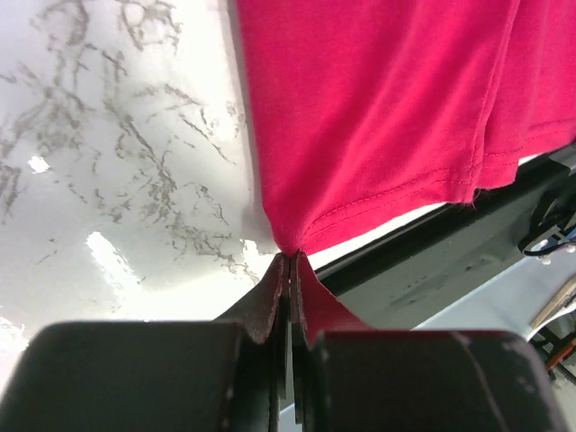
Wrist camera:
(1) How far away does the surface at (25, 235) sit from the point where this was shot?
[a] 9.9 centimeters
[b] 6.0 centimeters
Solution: [a] 9.9 centimeters
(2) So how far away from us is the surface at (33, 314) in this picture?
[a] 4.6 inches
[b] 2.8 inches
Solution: [a] 4.6 inches
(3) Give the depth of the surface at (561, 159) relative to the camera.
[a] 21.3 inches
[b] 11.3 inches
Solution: [b] 11.3 inches
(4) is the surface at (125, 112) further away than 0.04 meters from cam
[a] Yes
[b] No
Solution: [a] Yes
